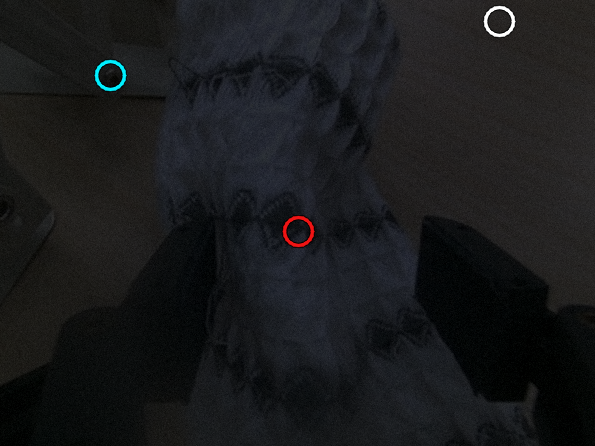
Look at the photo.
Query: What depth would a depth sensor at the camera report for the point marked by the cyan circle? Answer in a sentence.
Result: The camera is separated from the point marked by the cyan circle by 131mm.
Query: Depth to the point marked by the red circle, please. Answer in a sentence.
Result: The camera sees the point marked by the red circle at a depth of 79mm.
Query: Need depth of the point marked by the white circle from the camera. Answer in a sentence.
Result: The camera sees the point marked by the white circle at a depth of 213mm.
